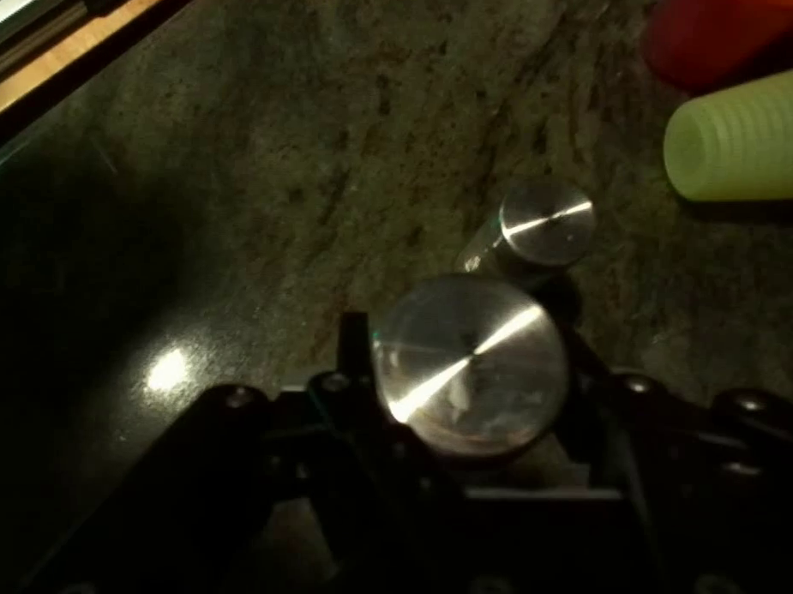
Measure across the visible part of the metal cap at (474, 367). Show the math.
True span: about 4.3 cm
Opposite edges: (393, 307), (551, 423)
Apparent span = sqrt((551 - 393)^2 + (423 - 307)^2) = 196 px
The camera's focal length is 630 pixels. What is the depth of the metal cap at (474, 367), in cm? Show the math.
Distance = focal length * true span / apparent span = 630 * 4.3 / 196 = 13.8 cm
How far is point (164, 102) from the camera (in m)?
0.380
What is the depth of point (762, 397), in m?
0.118
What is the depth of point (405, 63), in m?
0.399
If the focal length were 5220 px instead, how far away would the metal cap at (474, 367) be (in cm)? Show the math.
Distance = focal length * true span / apparent span = 5220 * 4.3 / 196 = 114.5 cm
